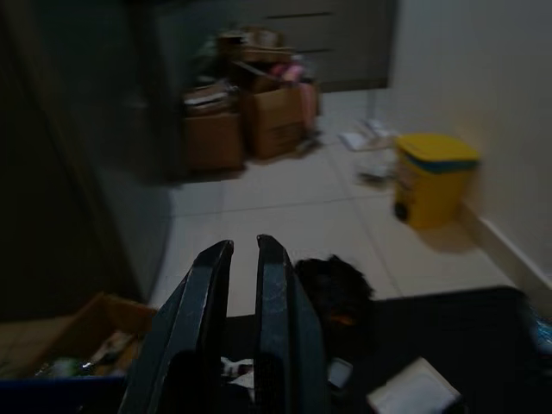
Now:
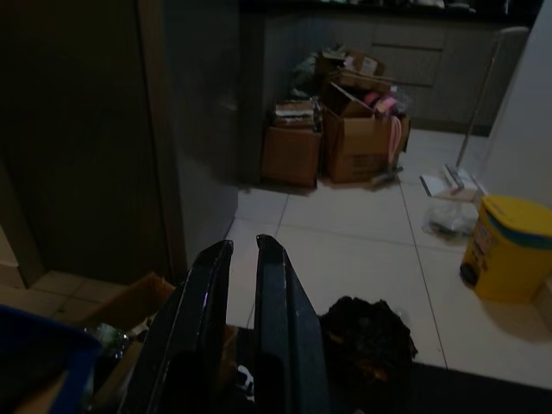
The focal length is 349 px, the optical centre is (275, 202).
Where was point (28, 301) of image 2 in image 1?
out of view
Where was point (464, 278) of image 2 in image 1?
[397, 215]
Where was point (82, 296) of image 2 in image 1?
[26, 341]
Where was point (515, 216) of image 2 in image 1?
[426, 149]
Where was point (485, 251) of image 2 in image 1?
[409, 187]
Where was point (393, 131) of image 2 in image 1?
[304, 98]
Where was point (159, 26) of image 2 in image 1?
[32, 26]
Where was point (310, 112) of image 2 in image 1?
[223, 94]
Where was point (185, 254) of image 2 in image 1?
[131, 264]
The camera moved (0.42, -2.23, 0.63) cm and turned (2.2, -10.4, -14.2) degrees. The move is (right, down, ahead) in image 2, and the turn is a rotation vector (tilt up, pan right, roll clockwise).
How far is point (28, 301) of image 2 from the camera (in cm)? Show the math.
In image 1: out of view, so can't triangulate
Depth ~ 106.5 cm
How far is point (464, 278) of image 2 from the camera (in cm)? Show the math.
In image 1: (397, 215)
Lens distortion: small
Corrected for the turn = (397, 215) rotated by (-2.2, 10.4, 14.2) degrees = (464, 271)
Parallax in y = 271 - 278 = -7 px, too small to triangulate
Depth ~ 126.8 cm
